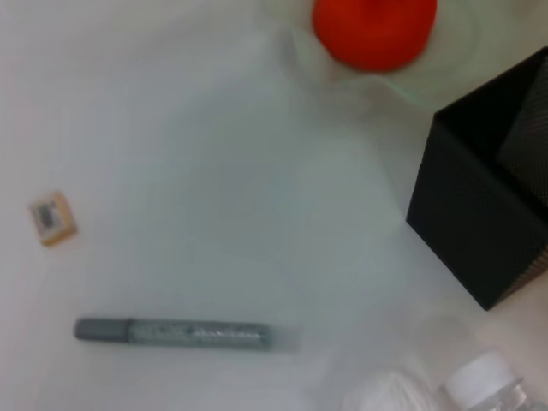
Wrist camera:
Of the spot at pixel column 226, row 200 and the spot at pixel column 409, row 328, is the latter farther from the camera? True or false?
=> False
Roughly how far is the spot at pixel column 256, row 98 from the spot at pixel column 506, row 211 in the actual scene? Reply in plain English.
=> Somewhere around 22.1 centimetres.
The spot at pixel column 169, row 117: how much farther than the spot at pixel column 506, row 211? Reply in plain English.
=> by 17.3 centimetres
closest to cam between the spot at pixel column 157, row 92 and the spot at pixel column 433, row 146? Reply in plain English.
=> The spot at pixel column 433, row 146 is in front.
In this image, is the spot at pixel column 256, row 98 over 20 centimetres away from the camera? True or false?
=> True
